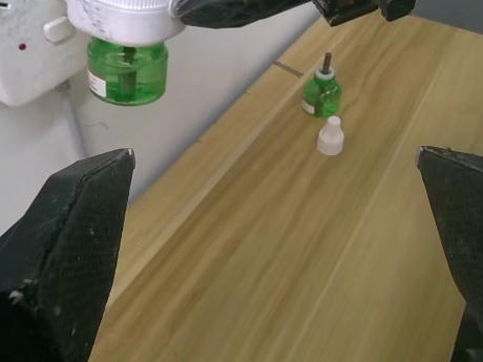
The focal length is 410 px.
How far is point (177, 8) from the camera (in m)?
0.186
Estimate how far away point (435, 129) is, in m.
0.466
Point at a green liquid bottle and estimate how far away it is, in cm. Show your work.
Pixel: (128, 77)
Edge pixels: (88, 70), (166, 76)
Size in the image = sqrt((166 - 88)^2 + (76 - 70)^2) = 78 px
Physical size: about 3.8 cm
Depth = focal length * physical size / size in the image = 410 * 3.8 / 78 = 20.0 cm
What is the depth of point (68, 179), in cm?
7.6
